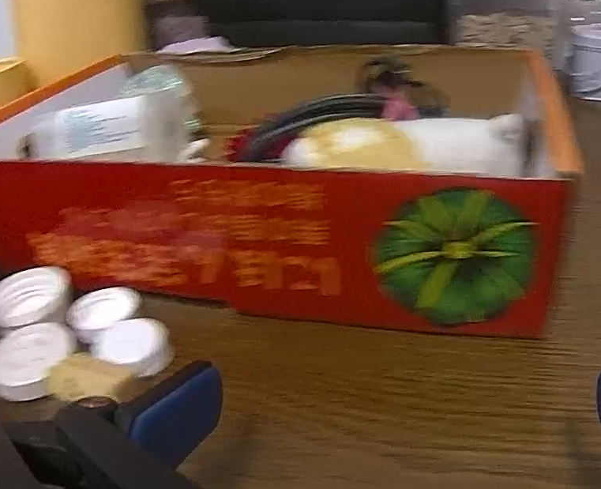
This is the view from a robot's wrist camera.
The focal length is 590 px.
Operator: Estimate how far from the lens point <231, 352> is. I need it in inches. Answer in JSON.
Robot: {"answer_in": 9.0}
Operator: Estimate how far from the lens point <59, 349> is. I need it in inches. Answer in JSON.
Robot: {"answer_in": 8.8}
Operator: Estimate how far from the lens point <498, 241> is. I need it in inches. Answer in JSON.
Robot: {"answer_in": 7.6}
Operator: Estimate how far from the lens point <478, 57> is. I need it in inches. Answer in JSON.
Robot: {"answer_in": 14.5}
